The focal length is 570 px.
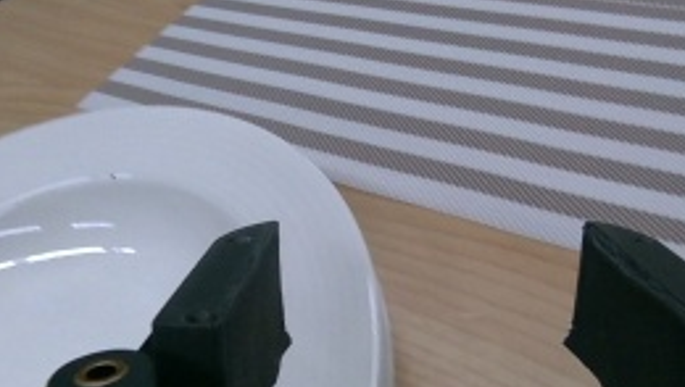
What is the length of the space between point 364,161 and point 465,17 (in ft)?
0.373

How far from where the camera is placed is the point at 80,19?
1.337 feet

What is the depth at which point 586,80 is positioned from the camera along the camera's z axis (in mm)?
257

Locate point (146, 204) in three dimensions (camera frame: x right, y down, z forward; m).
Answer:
(-0.068, 0.004, 0.206)

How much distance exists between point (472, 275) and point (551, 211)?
0.041 metres

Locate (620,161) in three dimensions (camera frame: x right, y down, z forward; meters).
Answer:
(0.111, -0.013, 0.222)

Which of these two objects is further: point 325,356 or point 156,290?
point 156,290

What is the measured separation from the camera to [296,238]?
0.547 feet

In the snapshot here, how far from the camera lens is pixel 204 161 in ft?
0.651

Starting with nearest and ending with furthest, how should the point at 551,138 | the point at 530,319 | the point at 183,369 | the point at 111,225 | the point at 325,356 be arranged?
the point at 183,369 → the point at 325,356 → the point at 530,319 → the point at 111,225 → the point at 551,138

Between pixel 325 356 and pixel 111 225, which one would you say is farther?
pixel 111 225

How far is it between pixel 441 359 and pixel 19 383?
0.464 feet

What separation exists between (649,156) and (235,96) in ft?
0.657

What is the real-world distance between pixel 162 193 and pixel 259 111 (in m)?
0.103

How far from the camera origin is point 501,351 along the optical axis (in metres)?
0.181

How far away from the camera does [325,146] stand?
0.266m

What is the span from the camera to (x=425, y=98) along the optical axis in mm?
273

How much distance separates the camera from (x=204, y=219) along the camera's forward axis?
193 millimetres

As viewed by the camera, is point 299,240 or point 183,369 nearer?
point 183,369

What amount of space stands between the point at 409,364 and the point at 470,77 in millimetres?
149

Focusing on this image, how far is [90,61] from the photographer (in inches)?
14.39

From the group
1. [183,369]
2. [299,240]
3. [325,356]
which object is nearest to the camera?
[183,369]

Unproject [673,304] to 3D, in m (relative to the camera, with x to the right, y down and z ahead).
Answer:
(0.043, 0.014, 0.070)
